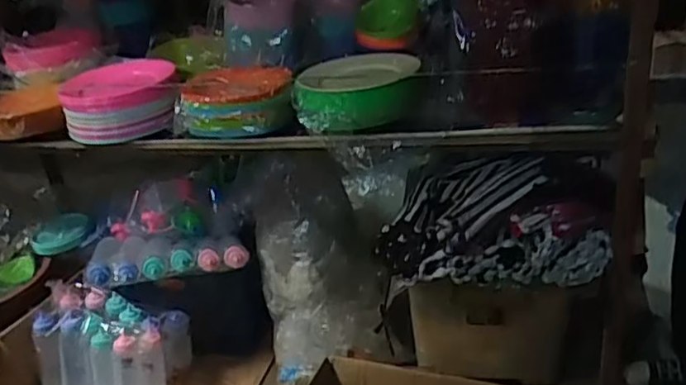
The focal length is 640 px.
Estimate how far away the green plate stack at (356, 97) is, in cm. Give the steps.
Endpoints: (292, 102), (414, 82)
Physical size ~ 23.5 cm
Size in pixels = sqrt((414 - 292)**2 + (102 - 82)**2) = 124 px
Depth = focal length * physical size / size in pixels = 640 * 23.5 / 124 = 121.3 cm
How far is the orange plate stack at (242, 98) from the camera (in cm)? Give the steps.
Endpoints: (178, 105), (292, 105)
Physical size ~ 22.3 cm
Size in pixels = 292 - 178 = 114 px
Depth = focal length * physical size / size in pixels = 640 * 22.3 / 114 = 125.2 cm
